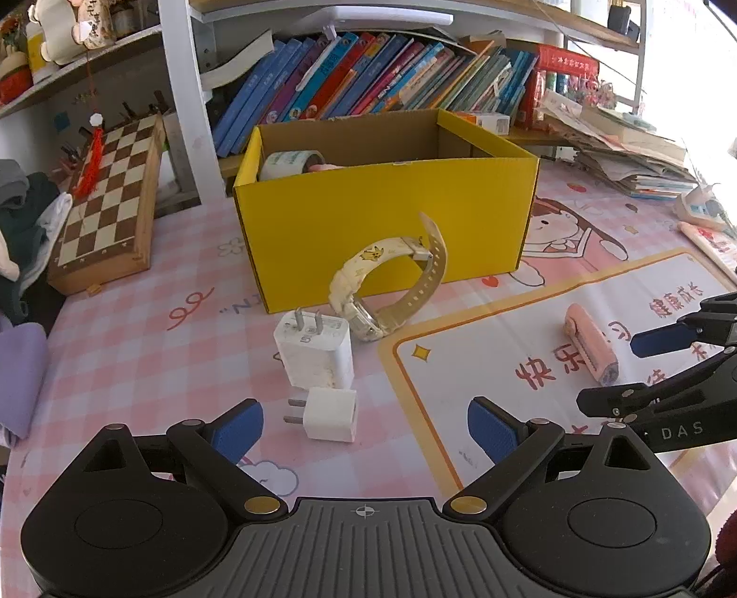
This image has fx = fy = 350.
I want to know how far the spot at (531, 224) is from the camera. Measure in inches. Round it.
~16in
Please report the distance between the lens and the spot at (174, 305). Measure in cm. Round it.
~31cm
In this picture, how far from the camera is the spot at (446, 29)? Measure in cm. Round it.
~61cm
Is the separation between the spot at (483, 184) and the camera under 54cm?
yes
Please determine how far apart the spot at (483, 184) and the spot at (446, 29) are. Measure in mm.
~638mm
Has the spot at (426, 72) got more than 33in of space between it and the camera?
no
